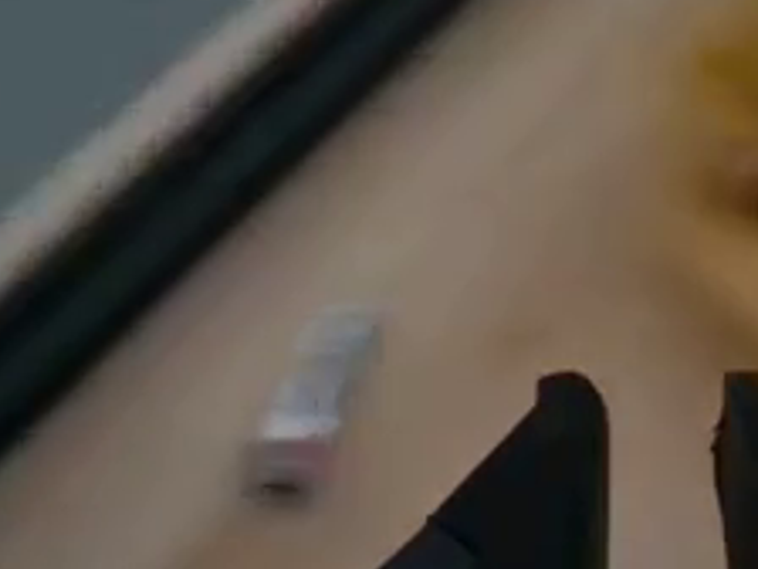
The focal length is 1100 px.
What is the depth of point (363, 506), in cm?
21.8
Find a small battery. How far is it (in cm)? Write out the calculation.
Position in the image: (299, 435)
Edge pixels: (272, 496), (349, 308)
Apparent size = sqrt((349 - 272)^2 + (496 - 308)^2) = 203 px
True size ≈ 4.2 cm
Distance = focal length * true size / apparent size = 1100 * 4.2 / 203 = 22.8 cm
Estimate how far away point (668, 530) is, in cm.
22.1
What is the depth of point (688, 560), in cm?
21.9
